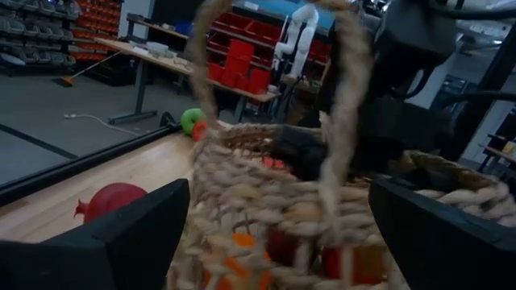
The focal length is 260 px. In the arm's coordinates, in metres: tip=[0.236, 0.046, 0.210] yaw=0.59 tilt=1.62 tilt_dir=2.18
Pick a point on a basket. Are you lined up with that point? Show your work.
Basket: pixel (312, 214)
Going straight down, the gripper lands: below the image
Error right in the image: about 0.030 m
Error up in the image: about 0.035 m
Image right, in the arm's axes = (cos(yaw), sin(yaw)) = (cos(0.59), sin(0.59)) = (0.831, 0.556)
Image up, in the arm's axes = (-sin(yaw), cos(yaw)) = (-0.556, 0.831)
Move = error right * image right + error up * image up = 0.030 * (0.831, 0.556) + 0.035 * (-0.556, 0.831) = (0.005, 0.046) m
New position = tip + move = (0.236, 0.046) + (0.005, 0.046) = (0.241, 0.092) m
Length of the move = sqrt(0.005^2 + 0.046^2) = 0.046 m
Lined up (within 0.02 m)? 0.046 >= 0.02, so no
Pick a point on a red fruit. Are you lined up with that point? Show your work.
Red fruit: pixel (117, 194)
Going straight down, the gripper lands: below the image
Error right in the image: about -0.149 m
Error up in the image: about 0.190 m
Image right, in the arm's axes = (cos(yaw), sin(yaw)) = (cos(0.59), sin(0.59)) = (0.831, 0.556)
Image up, in the arm's axes = (-sin(yaw), cos(yaw)) = (-0.556, 0.831)
Move = error right * image right + error up * image up = -0.149 * (0.831, 0.556) + 0.190 * (-0.556, 0.831) = (-0.229, 0.075) m
New position = tip + move = (0.236, 0.046) + (-0.229, 0.075) = (0.007, 0.121) m
Length of the move = sqrt((-0.229)^2 + 0.075^2) = 0.241 m
Lined up (within 0.02 m)? 0.241 >= 0.02, so no
